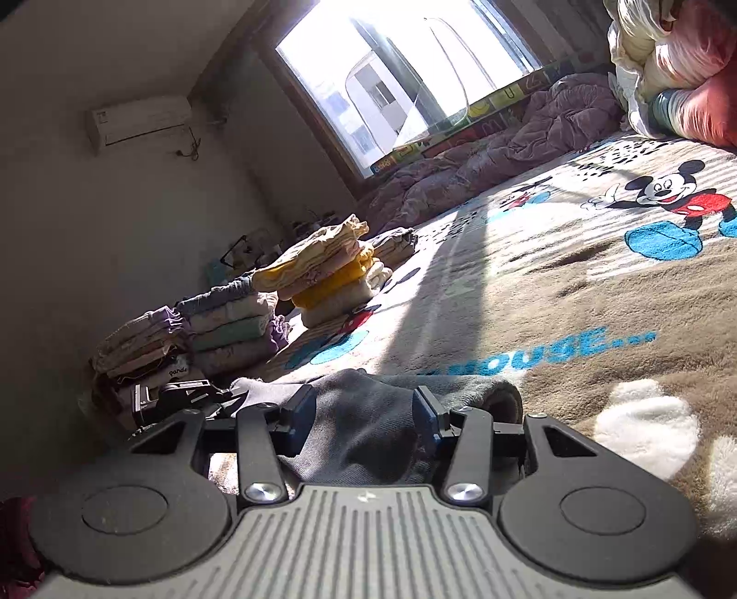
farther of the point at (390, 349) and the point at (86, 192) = The point at (86, 192)
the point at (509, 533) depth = 4 cm
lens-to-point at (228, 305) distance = 80 cm
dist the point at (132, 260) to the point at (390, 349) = 196 cm
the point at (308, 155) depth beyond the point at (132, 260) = 51 cm
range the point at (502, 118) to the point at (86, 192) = 248 cm
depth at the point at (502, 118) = 151 cm
